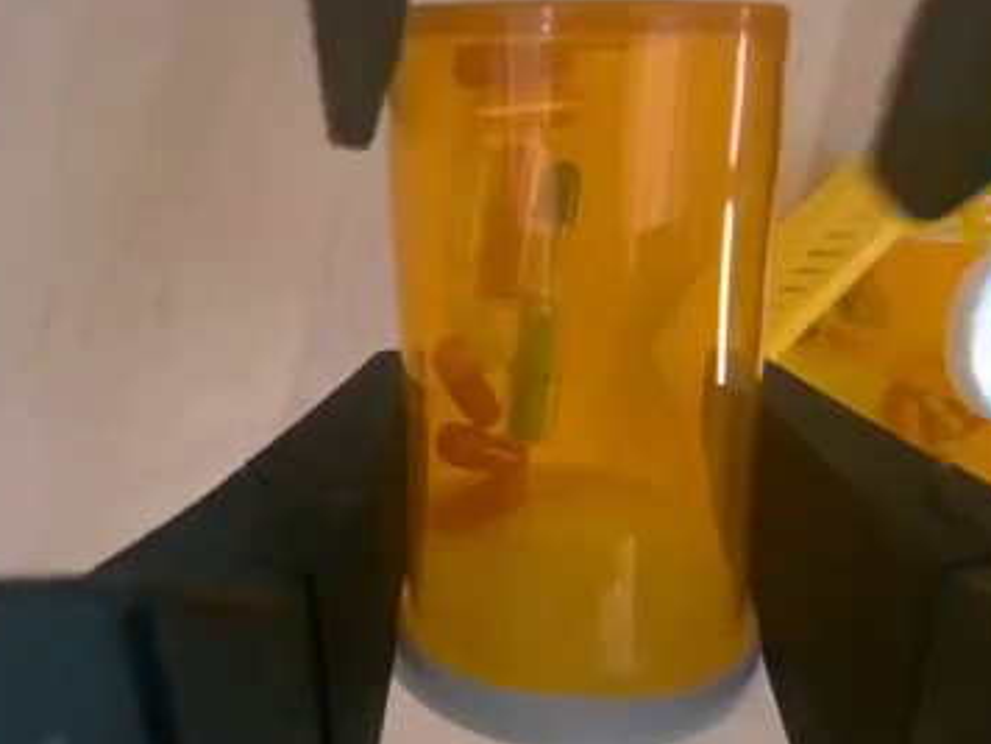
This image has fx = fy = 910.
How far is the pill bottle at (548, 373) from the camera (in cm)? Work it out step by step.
Real size ≈ 3.4 cm
Opposite edges: (410, 373), (758, 373)
Size in the image = 758 - 410 = 348 px
Depth = focal length * real size / size in the image = 910 * 3.4 / 348 = 8.9 cm
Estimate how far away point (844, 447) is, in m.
0.07
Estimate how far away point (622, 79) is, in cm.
8.0
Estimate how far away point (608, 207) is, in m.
0.08
